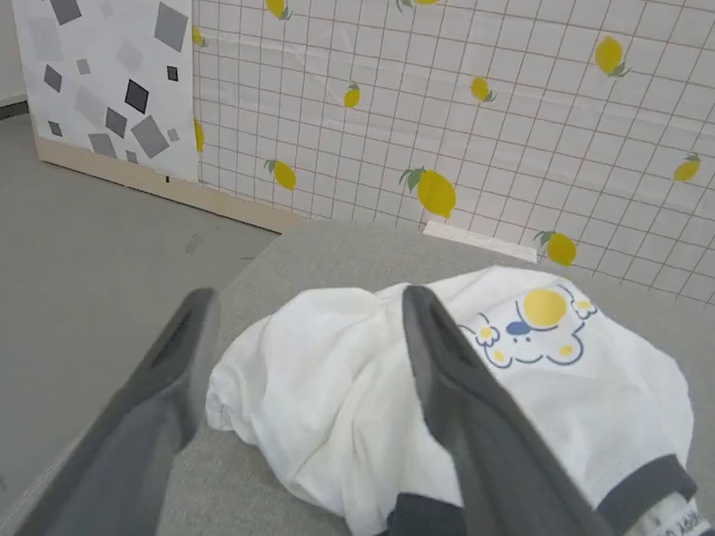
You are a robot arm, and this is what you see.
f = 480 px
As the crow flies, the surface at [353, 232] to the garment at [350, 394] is twenty-nine centimetres.
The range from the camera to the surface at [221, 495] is twenty-four centimetres.
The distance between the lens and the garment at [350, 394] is twenty-six centimetres.
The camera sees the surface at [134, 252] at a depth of one hundred seven centimetres.
